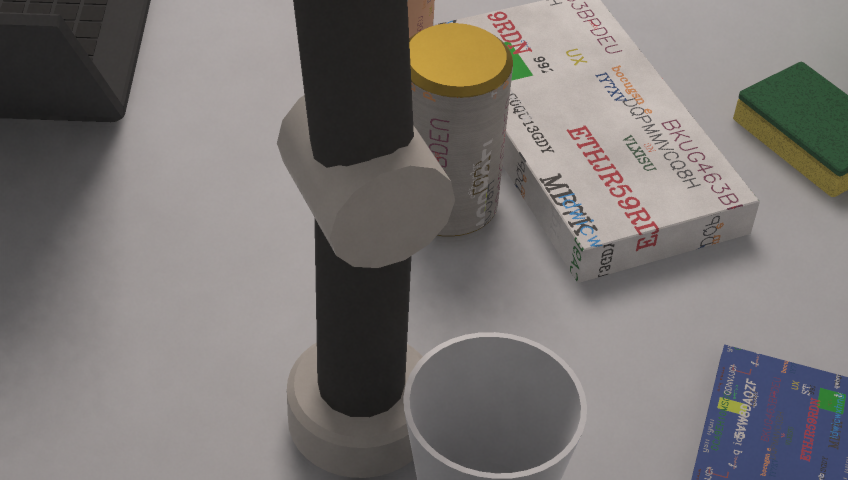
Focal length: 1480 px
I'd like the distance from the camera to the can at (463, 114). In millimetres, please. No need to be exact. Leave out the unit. 848
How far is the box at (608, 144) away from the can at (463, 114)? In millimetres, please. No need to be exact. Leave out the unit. 137
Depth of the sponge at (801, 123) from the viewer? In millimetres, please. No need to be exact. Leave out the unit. 975
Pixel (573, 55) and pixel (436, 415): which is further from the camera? pixel (573, 55)
